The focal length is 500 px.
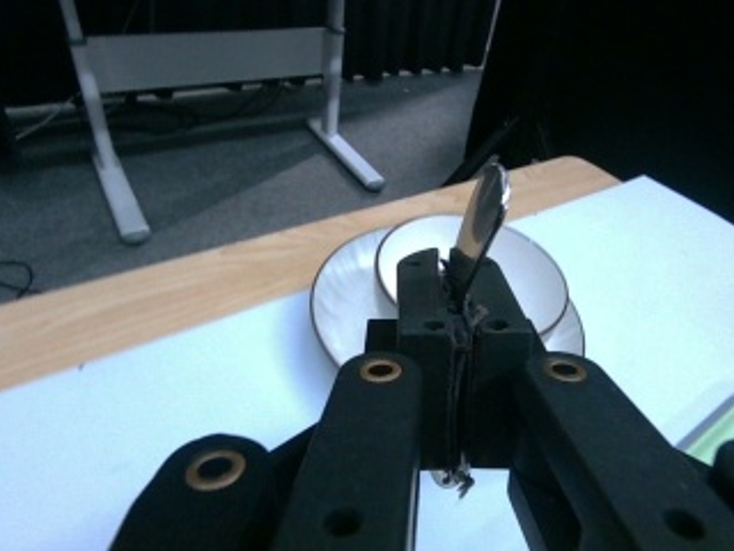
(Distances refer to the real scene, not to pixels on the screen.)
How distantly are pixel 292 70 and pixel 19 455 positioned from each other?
1603 millimetres

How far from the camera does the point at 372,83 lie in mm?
2362

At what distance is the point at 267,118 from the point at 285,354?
1804 millimetres

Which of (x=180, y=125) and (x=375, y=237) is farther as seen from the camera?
(x=180, y=125)

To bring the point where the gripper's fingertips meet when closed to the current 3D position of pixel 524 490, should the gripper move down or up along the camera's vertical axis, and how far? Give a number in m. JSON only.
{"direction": "down", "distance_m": 0.026}

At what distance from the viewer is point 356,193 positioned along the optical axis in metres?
1.620

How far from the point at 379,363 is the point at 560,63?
4.918 ft

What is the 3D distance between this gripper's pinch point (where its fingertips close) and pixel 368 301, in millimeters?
240

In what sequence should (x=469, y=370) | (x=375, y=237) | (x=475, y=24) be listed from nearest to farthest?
(x=469, y=370)
(x=375, y=237)
(x=475, y=24)

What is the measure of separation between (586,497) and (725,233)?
572mm

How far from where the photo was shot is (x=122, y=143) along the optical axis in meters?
1.722

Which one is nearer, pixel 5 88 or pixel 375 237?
pixel 375 237

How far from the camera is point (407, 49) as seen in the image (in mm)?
2323

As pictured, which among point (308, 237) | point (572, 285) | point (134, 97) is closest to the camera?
point (572, 285)

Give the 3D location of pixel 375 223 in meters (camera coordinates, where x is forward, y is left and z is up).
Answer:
(0.479, -0.008, 0.049)

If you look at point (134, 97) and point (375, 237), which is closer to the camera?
point (375, 237)

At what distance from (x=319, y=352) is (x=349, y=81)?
221.9 cm

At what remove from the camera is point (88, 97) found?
55.14 inches

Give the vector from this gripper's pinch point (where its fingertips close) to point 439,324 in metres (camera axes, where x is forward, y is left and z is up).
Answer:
(-0.027, 0.004, -0.001)

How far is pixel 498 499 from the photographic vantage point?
264mm

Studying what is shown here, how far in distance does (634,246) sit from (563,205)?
0.082 m

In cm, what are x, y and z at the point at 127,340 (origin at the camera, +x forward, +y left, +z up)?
(34.4, 16.1, -4.4)

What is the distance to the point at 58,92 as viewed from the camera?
1775mm

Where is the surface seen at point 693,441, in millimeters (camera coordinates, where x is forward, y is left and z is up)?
(293, -202, -103)

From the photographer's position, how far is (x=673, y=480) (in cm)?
5.1

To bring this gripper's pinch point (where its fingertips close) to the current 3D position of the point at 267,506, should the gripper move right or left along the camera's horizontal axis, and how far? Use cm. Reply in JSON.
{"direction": "left", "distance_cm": 2.8}

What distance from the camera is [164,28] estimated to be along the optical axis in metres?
1.699
